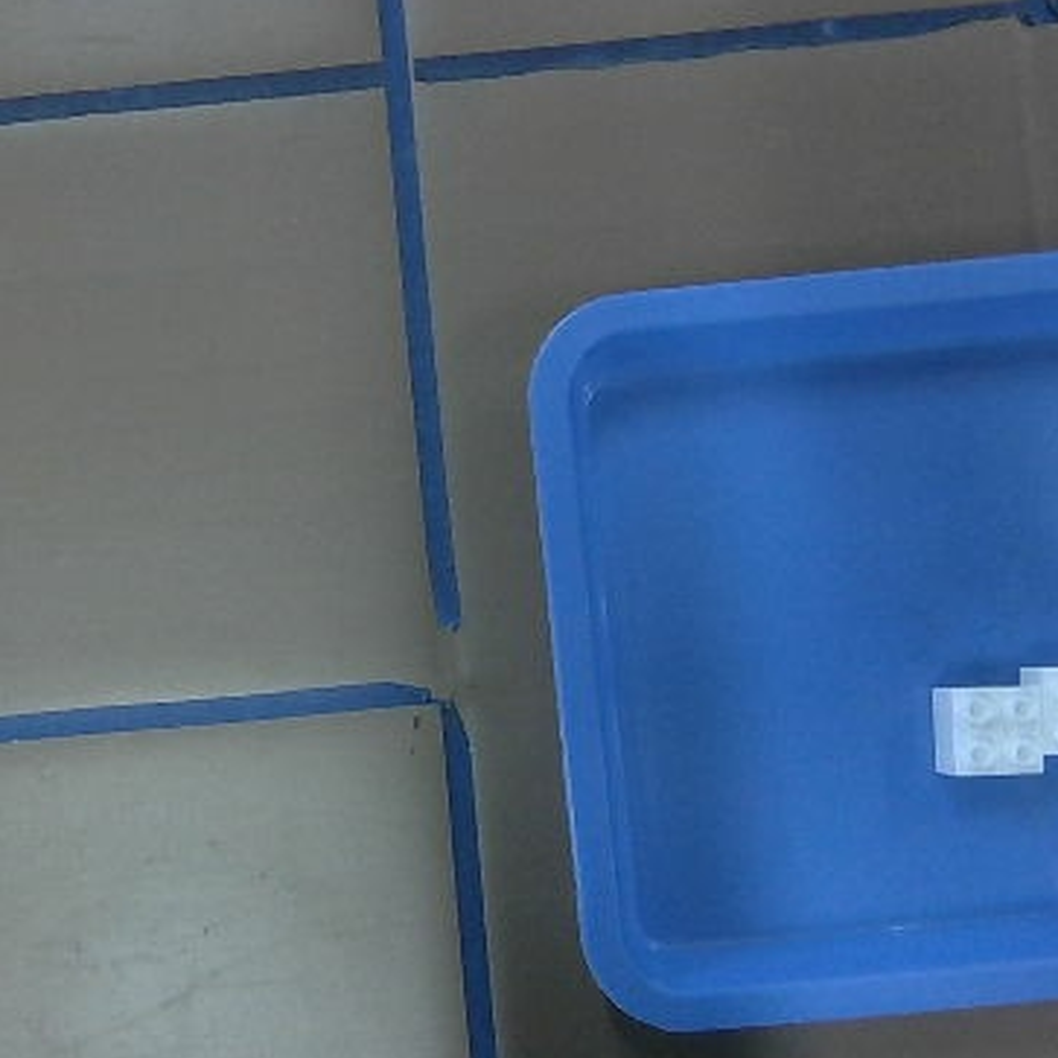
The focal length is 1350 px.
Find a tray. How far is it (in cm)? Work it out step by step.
Position in the image: (843, 496)
Edge pixels: (909, 266), (976, 1003)
Apparent span = sqrt((976 - 909)^2 + (1003 - 266)^2) = 740 px
True span ≈ 26.4 cm
Distance from the camera = focal length * true span / apparent span = 1350 * 26.4 / 740 = 48.2 cm
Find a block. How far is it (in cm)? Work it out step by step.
Position in the image: (986, 724)
Edge pixels: (937, 730), (1041, 730)
Apparent span = 1041 - 937 = 104 px
True span ≈ 3.6 cm
Distance from the camera = focal length * true span / apparent span = 1350 * 3.6 / 104 = 46.7 cm
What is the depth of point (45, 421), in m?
0.527
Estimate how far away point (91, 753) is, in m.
0.522
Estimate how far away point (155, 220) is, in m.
0.528
